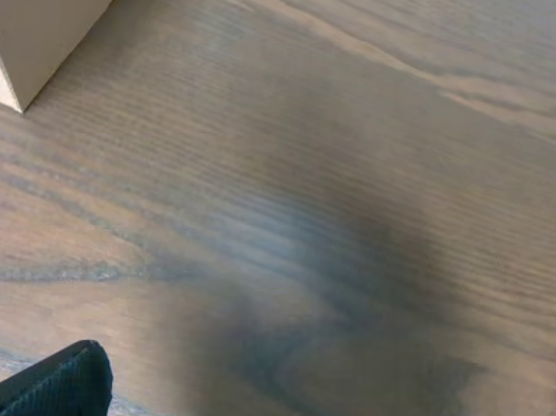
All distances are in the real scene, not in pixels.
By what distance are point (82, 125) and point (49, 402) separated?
0.628 feet

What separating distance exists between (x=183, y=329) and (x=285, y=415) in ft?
0.199

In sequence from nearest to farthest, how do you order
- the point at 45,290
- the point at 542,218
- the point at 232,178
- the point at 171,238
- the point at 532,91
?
1. the point at 45,290
2. the point at 171,238
3. the point at 232,178
4. the point at 542,218
5. the point at 532,91

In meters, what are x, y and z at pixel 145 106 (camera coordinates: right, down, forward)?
(-0.071, -0.055, 0.263)

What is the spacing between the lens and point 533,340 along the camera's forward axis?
10.09 inches

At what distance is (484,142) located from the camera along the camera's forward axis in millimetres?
313

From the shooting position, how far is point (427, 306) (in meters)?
0.251

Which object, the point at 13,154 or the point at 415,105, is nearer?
the point at 13,154

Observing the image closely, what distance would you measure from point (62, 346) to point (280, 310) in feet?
0.314

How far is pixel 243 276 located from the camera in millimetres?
235

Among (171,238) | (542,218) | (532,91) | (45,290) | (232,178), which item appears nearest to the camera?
(45,290)

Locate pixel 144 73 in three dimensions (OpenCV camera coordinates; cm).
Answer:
(-7.4, -7.6, 27.2)

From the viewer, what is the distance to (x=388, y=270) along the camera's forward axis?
10.03 inches

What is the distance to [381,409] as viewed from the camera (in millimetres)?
223

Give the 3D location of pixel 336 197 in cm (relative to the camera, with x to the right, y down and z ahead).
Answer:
(3.5, -0.6, 26.7)

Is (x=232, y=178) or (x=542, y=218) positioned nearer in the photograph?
(x=232, y=178)

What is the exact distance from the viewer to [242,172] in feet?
0.852

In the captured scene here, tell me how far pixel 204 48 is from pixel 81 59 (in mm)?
69

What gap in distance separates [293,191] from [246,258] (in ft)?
0.158

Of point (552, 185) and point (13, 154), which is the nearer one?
point (13, 154)

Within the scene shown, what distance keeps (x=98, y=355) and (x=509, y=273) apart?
248 millimetres

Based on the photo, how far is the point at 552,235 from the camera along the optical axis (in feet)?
0.958

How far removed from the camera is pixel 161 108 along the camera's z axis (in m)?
0.265
